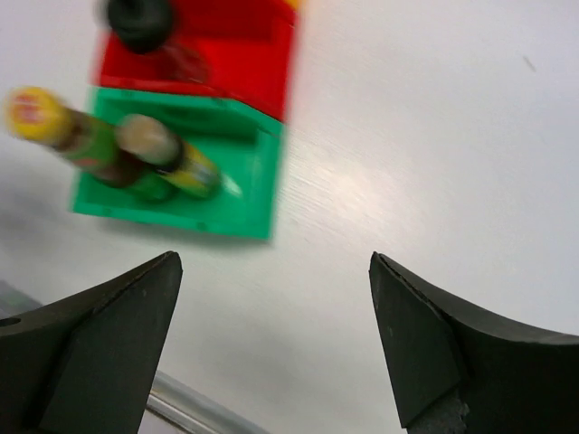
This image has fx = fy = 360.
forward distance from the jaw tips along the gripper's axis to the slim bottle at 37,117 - 10 cm
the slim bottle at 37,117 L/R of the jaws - left
